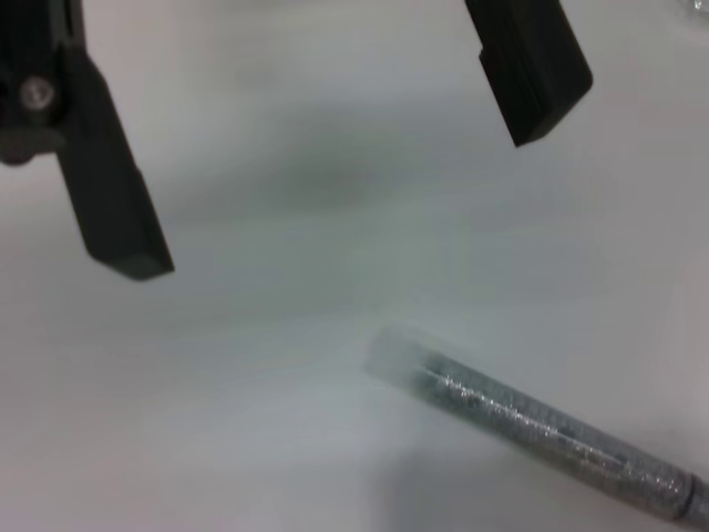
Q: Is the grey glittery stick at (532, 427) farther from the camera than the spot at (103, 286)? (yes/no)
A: No
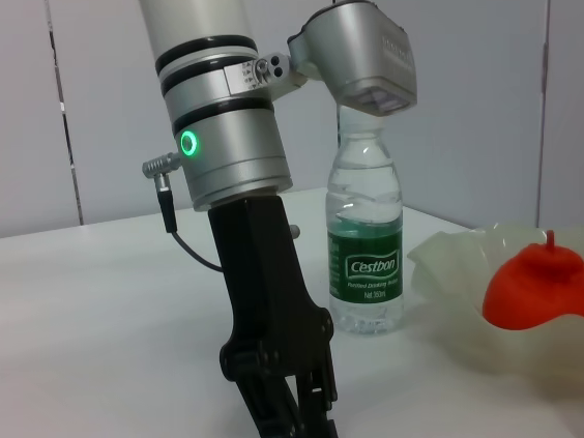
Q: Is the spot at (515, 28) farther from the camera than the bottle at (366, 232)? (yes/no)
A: Yes
